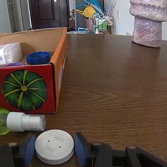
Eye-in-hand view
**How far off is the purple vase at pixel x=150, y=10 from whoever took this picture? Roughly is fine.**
~43 centimeters

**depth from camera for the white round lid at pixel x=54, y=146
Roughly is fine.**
~13 centimeters

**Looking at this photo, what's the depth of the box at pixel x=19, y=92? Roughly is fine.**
~18 centimeters

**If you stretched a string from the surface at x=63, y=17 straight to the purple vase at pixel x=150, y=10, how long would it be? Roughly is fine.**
~446 centimeters

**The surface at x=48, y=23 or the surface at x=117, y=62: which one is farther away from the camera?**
the surface at x=48, y=23

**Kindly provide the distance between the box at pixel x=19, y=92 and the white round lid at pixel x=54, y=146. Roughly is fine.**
~9 centimeters

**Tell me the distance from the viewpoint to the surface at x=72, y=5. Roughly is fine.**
~429 centimeters

